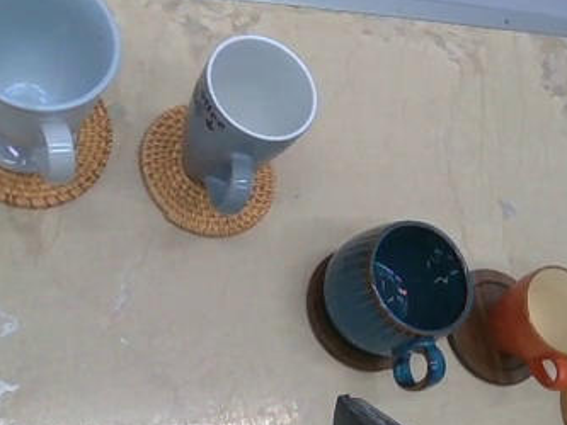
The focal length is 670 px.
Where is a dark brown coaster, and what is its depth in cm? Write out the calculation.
Pixel: (498, 368)
Edges: (475, 270), (493, 382)
Span in the image = sqrt((493 - 475)^2 + (382 - 270)^2) = 113 px
True span: about 8.7 cm
Distance from the camera = focal length * true span / span in the image = 670 * 8.7 / 113 = 51.6 cm
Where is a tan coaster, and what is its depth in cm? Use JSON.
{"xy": [16, 189], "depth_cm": 40.9}
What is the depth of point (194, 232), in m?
0.44
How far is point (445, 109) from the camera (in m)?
0.55
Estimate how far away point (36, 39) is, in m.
0.37
